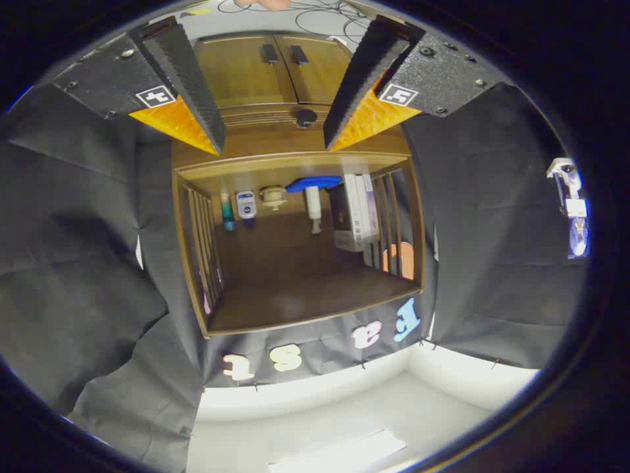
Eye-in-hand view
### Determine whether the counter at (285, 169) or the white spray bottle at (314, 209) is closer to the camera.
counter

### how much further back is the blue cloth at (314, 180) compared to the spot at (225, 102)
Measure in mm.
299

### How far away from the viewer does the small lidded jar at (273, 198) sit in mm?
638

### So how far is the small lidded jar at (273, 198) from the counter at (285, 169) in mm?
180

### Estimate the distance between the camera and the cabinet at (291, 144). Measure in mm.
368

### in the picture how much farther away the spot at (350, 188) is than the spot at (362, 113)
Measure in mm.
536

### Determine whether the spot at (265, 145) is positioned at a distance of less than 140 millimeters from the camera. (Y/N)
N

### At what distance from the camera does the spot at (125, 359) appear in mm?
388

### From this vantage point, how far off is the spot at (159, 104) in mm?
55

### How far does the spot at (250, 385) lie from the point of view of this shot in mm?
1135

